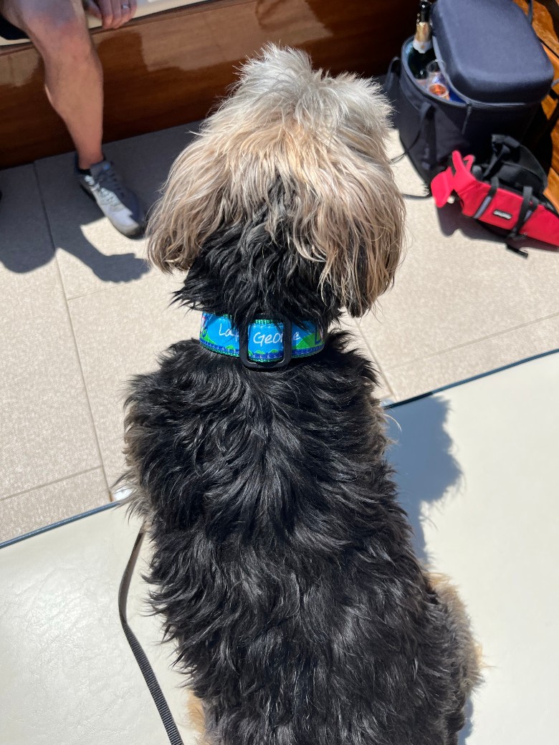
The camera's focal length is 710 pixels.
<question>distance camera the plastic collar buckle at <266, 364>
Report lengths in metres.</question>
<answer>0.686</answer>
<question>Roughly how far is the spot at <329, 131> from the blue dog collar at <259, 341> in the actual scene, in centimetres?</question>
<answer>21.6</answer>
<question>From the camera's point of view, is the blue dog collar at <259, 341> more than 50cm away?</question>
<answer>Yes.</answer>
